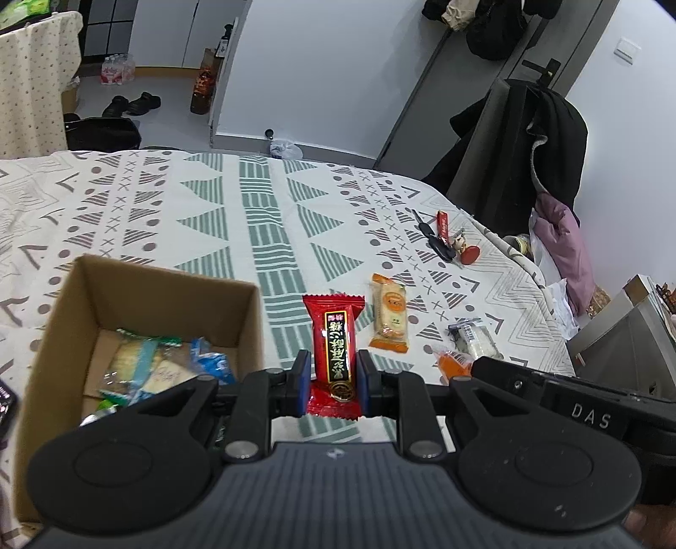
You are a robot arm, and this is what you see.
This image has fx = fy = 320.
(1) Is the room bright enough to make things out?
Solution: Yes, the room is evenly lit and most things are easy to make out.
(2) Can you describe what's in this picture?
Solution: A black gripper is over a table covered with a white cloth with green and dark geometric patterns, with a red snack packet between its jaws. An open cardboard box holding several wrapped items is on the left, and more small packets and other items lie on the cloth. Behind the table are white walls, a grey door with bags hanging on it, and a doorway with shoes on the floor.
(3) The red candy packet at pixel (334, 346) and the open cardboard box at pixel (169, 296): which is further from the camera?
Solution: the open cardboard box
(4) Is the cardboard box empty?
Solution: No, there are several wrapped items inside it.
